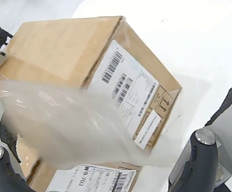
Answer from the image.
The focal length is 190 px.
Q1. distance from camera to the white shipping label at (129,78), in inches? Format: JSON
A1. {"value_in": 8.3}

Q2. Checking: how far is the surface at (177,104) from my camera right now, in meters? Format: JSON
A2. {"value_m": 0.286}

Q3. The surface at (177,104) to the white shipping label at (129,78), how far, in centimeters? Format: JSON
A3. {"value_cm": 11.2}

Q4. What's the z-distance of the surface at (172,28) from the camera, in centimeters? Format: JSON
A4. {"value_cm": 35.1}

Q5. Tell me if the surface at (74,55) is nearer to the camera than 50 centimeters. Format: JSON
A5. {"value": true}

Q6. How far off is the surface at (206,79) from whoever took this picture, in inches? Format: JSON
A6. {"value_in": 10.8}

